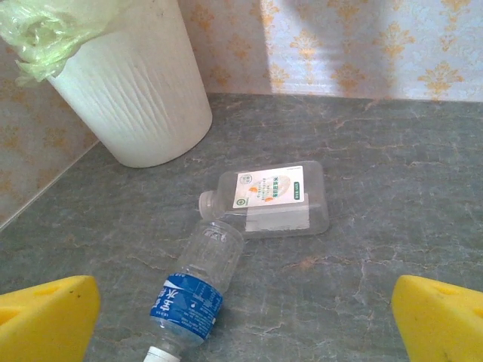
If this photo were rotated 90 degrees clockwise, would the green liner @ <45, 30> end up nearer the top or bottom? top
Which should a helper touch first if told to work through the objects from right to left in this photo, the flat bottle @ <275, 200> or the green liner @ <45, 30>? the flat bottle
Sorting the flat bottle @ <275, 200> and the green liner @ <45, 30> by pixel row counted from the top, largest first, which ends up first in the list: the green liner @ <45, 30> or the flat bottle @ <275, 200>? the flat bottle
